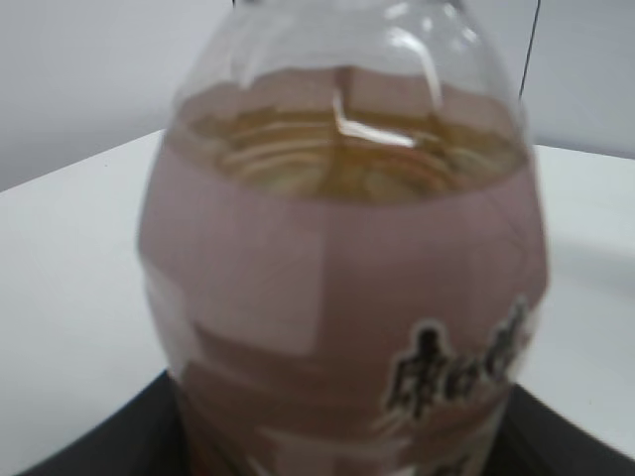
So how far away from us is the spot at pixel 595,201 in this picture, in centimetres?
around 40.8 centimetres
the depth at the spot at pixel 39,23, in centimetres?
around 48.9 centimetres
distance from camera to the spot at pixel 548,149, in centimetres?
around 50.7 centimetres
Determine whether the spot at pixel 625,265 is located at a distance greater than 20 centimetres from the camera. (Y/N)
Y
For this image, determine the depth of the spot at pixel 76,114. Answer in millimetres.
around 544 millimetres
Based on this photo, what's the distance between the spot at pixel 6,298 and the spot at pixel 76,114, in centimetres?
around 32.3 centimetres
